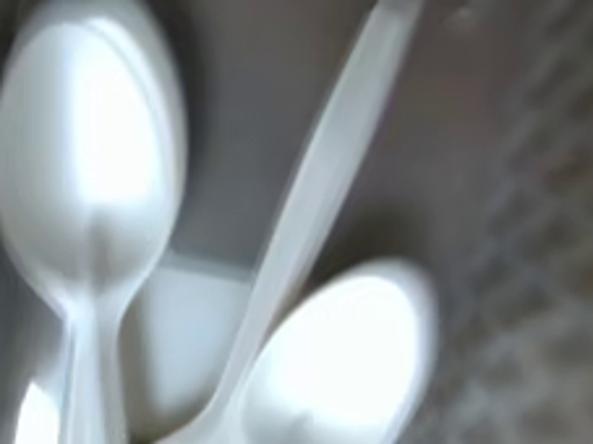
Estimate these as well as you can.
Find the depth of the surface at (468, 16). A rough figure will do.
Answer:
~196 mm.
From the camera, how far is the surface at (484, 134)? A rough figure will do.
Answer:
~203 mm.
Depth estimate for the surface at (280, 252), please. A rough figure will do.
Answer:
~200 mm.
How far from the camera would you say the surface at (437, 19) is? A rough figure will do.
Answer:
~196 mm.
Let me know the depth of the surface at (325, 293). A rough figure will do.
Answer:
~196 mm.
